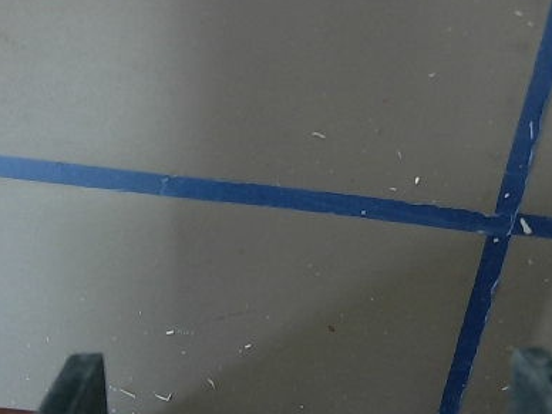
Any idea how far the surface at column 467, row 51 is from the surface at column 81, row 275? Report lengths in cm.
18.7
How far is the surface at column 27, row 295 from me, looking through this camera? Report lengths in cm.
30.1
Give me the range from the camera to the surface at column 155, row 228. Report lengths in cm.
28.5
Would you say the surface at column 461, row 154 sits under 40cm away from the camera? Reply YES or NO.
YES
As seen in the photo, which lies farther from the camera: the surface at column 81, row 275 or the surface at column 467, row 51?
surface at column 81, row 275
